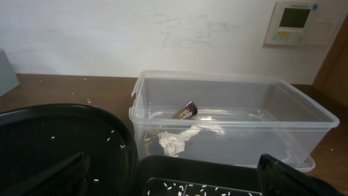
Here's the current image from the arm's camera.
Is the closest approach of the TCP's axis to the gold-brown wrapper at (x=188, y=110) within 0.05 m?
No
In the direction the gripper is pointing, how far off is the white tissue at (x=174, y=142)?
0.144 m
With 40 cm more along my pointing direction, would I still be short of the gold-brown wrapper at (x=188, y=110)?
No
